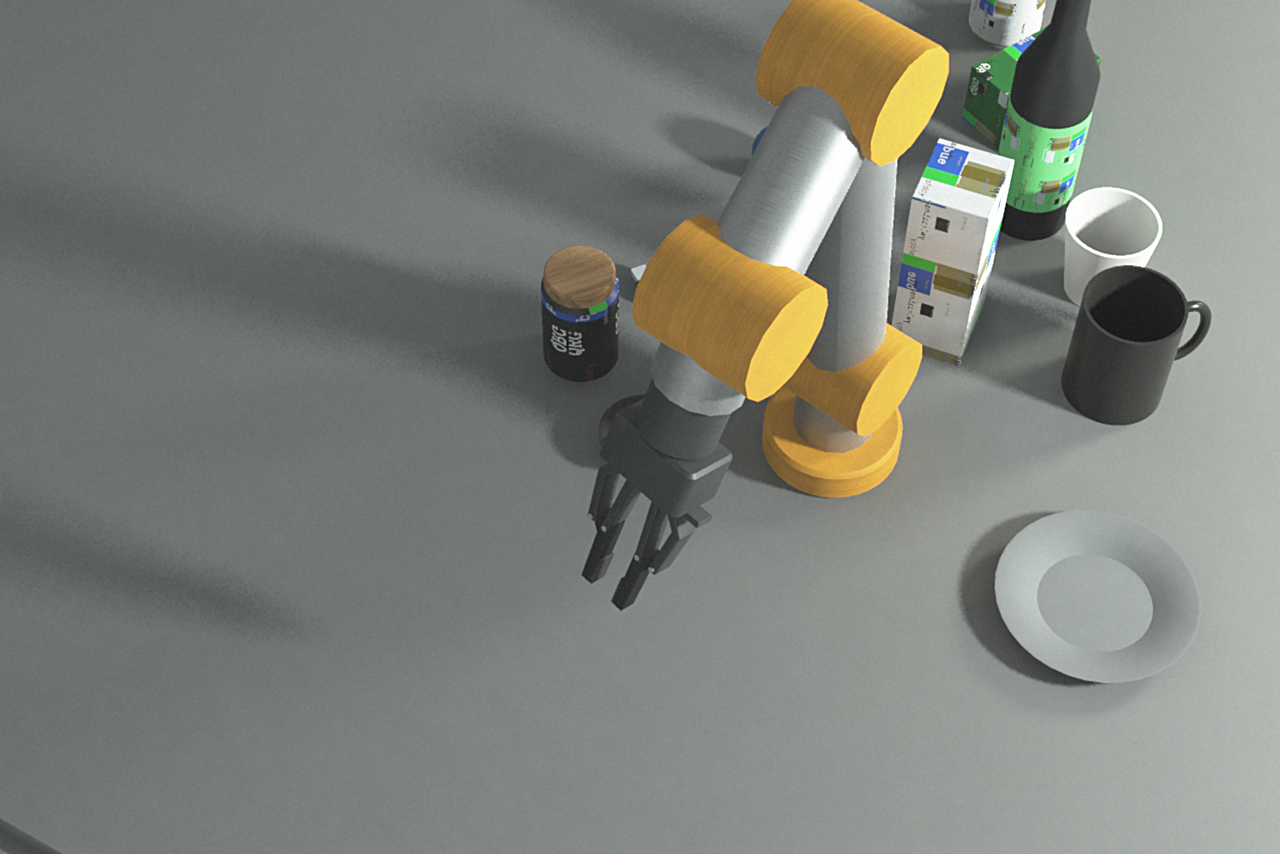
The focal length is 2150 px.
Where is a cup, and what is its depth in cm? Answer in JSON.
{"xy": [1107, 234], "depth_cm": 201.9}
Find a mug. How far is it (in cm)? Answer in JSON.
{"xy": [1122, 367], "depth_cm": 186.6}
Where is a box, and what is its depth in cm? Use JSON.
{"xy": [950, 248], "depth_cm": 185.8}
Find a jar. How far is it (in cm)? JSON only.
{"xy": [580, 314], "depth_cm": 187.4}
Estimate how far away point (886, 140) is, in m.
1.497
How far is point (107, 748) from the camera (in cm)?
172.4
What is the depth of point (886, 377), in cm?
177.6
